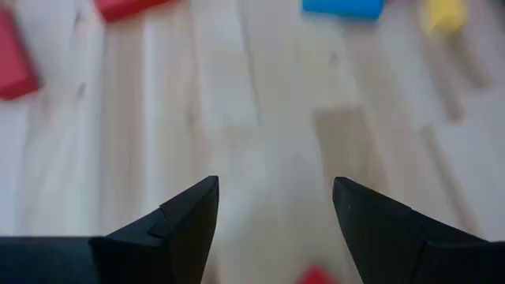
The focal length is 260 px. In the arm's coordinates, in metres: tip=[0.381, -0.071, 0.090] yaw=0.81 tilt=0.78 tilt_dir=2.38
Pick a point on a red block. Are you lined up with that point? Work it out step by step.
Red block: at (18, 77)
Spot straight below the gripper: (270, 217)
Offset right in the picture ≈ -0.186 m
Offset up in the picture ≈ 0.096 m
Picture right, in the arm's axes = (cos(yaw), sin(yaw)) = (cos(0.81), sin(0.81)) = (0.689, 0.724)
Picture up, in the arm's axes = (-sin(yaw), cos(yaw)) = (-0.724, 0.689)
Move = offset right × picture right + offset up × picture up = -0.186 × (0.689, 0.724) + 0.096 × (-0.724, 0.689) = (-0.198, -0.069) m
Target = tip + move = (0.381, -0.071) + (-0.198, -0.069) = (0.183, -0.140) m
Length of the move = √((-0.198)² + (-0.069)²) = 0.210 m
Lined up (within 0.02 m)? 0.210 ≥ 0.02, so no
